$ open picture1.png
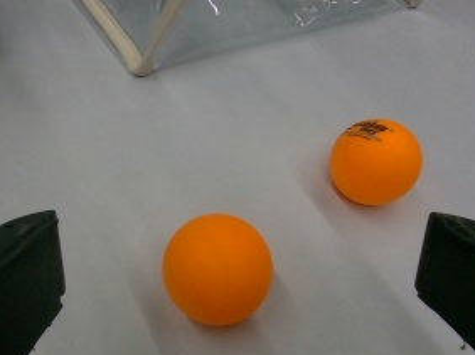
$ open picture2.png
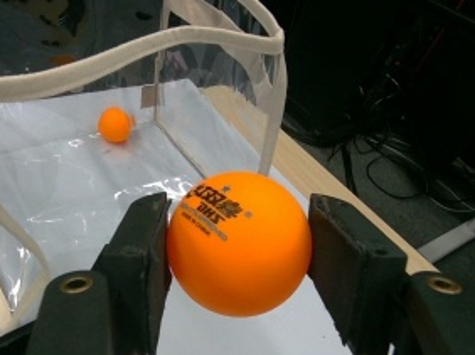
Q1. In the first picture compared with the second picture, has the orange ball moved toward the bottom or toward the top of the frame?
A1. toward the bottom

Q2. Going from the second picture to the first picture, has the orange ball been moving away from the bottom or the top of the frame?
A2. the top

